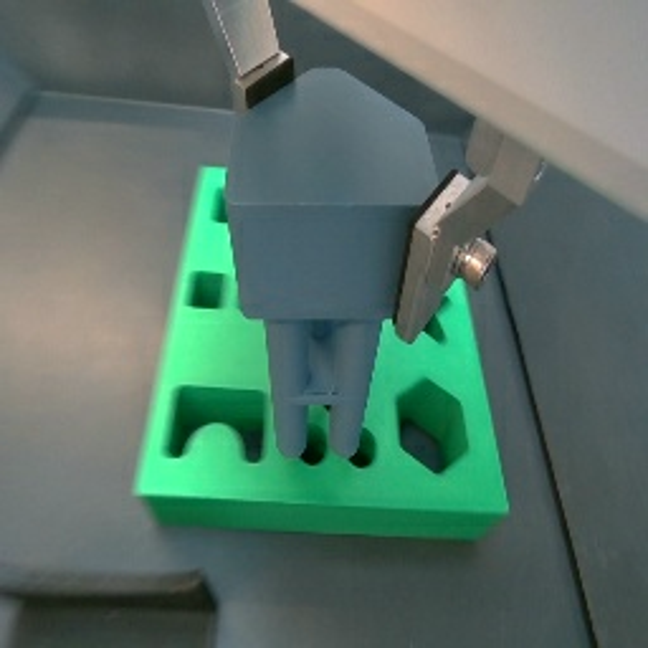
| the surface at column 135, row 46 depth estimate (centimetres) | 45.1 |
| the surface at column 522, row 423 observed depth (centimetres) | 33.3 |
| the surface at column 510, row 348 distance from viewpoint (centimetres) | 36.7 |
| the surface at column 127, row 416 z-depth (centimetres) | 30.6 |
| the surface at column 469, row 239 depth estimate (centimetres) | 11.7 |
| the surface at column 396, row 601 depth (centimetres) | 26.3 |
